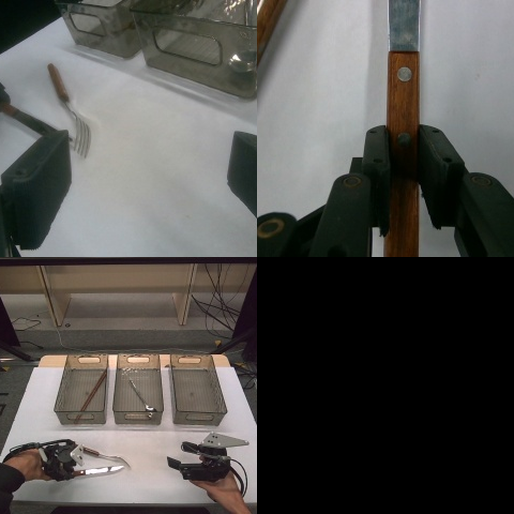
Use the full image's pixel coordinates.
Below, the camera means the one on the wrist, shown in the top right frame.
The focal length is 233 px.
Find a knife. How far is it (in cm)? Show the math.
Position in the image: (403, 91)
Endpoints: (386, 128), (418, 128)
Span in pixels = 418 - 386 = 32 px
Physical span ≈ 1.2 cm
Depth = focal length * physical span / span in pixels = 233 * 1.2 / 32 = 8.7 cm
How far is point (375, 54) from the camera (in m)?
0.11
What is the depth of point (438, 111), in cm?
11.8
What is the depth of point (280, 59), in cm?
11.5
